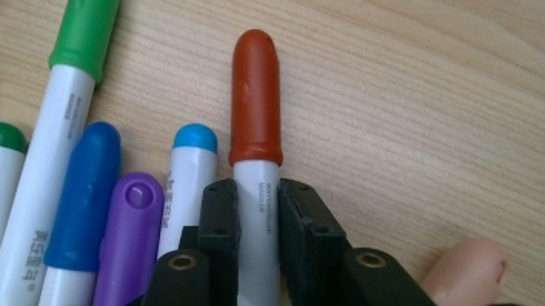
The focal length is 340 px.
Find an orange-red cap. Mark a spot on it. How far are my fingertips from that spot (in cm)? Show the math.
Where the fingertips would meet: pixel (253, 202), depth ≈ 11.2 cm
Orange-red cap: pixel (256, 97), depth ≈ 8.8 cm
Forward = object depth - fingertip depth = 8.8 - 11.2 = -2.4 cm
Right of the fingertips ≈ -0.1 cm
Down from the fingertips ≈ -2.9 cm
Total distance = √(forward² + right² + down²) = √((-2.4)² + (-0.1)² + (-2.9)²) = 3.8 cm
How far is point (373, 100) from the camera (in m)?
0.12
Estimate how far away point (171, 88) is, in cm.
12.3
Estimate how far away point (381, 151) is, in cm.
11.6
